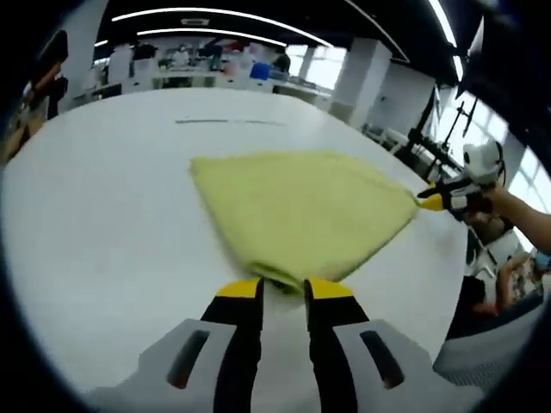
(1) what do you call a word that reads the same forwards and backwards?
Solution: A palindrome
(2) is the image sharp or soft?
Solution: Soft and a bit blurry
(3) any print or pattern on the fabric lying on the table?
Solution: No, it looks plain, a single solid colour with no visible print.
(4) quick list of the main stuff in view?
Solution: A yellow-green cloth on a white table, gripper fingers with yellow tips, another gripper held at the right, and a cluttered room with ceiling lights and windows behind.
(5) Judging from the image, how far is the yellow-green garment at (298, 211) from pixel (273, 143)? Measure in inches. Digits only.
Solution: 7.6
